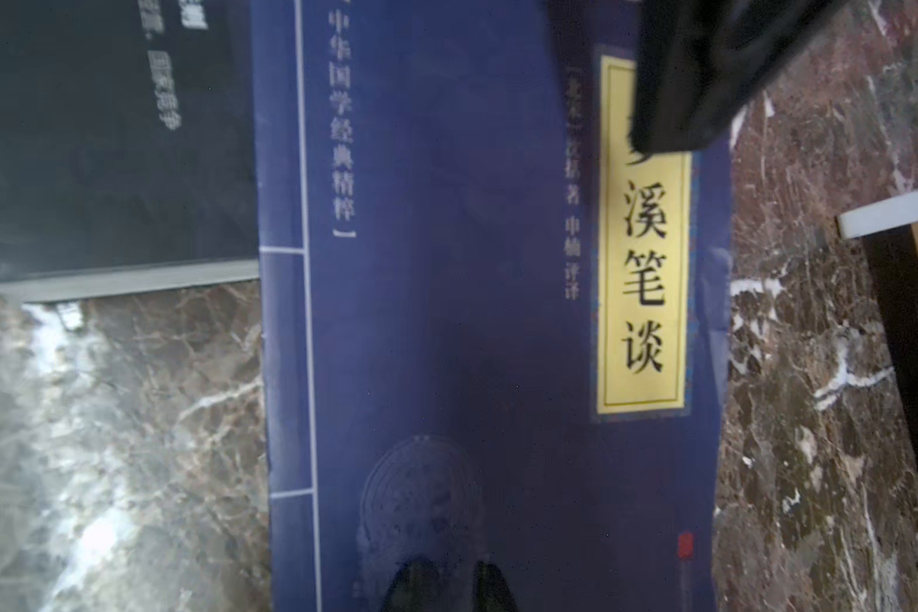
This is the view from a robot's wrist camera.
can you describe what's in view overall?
a blue book with chinese writing on its cover lies on a shiny brown and grey marbled surface, with part of a darker book to its left. another dark item with a white edge pokes in at the right, and black parts that look like the gripper or its mount show at the top and bottom. the picture is a bit blurry, with bright reflections at the lower left.
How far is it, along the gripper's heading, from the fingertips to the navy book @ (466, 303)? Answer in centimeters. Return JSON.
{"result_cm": 3.1}
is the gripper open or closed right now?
it looks open, with a gap between the two dark tips at the bottom edge.
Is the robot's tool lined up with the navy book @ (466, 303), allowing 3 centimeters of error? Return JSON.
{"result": false}
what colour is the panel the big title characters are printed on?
yellow with a thin dark border
